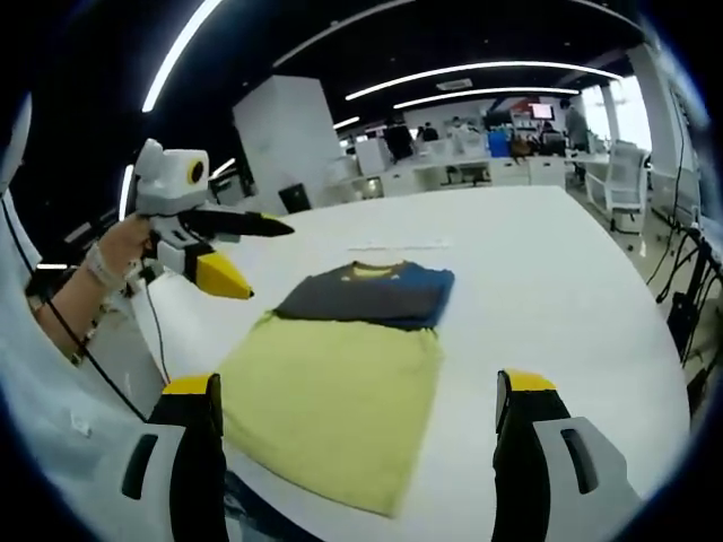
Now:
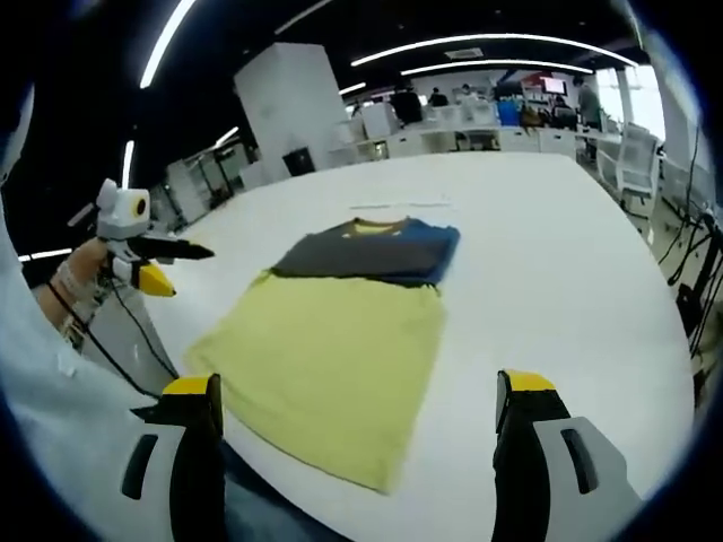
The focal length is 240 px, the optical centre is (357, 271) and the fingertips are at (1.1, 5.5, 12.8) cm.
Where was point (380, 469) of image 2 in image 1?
[385, 496]
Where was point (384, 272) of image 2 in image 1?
[384, 317]
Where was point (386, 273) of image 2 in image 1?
[386, 318]
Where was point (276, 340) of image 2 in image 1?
[281, 381]
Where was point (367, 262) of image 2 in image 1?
[367, 306]
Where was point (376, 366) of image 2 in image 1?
[379, 405]
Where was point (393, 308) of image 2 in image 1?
[393, 352]
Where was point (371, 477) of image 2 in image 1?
[377, 503]
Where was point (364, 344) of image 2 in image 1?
[367, 386]
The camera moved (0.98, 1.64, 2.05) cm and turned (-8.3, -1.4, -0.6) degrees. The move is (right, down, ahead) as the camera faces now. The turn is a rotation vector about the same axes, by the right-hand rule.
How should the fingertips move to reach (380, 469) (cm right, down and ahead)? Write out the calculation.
Match in image 1: (385, 496)
Lens distortion: too large to triangulate
Estimated depth: about 14.5 cm
Right of the camera: about 1.9 cm
Down from the camera: about 16.2 cm
From the fingertips = (right, down, depth) - fingertips = (1.9, 16.2, 14.5) - (1.1, 5.5, 12.8) = (0.8, 10.7, 1.7) cm
Between the fingers? no
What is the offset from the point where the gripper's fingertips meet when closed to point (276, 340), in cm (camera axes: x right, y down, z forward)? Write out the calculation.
Match in image 1: (281, 381)
Lens distortion: too large to triangulate
Estimated depth: about 30.9 cm
Right of the camera: about -11.2 cm
Down from the camera: about 9.6 cm
From the fingertips = (right, down, depth) - fingertips = (-11.2, 9.6, 30.9) - (1.1, 5.5, 12.8) = (-12.3, 4.1, 18.1) cm
Between the fingers? no
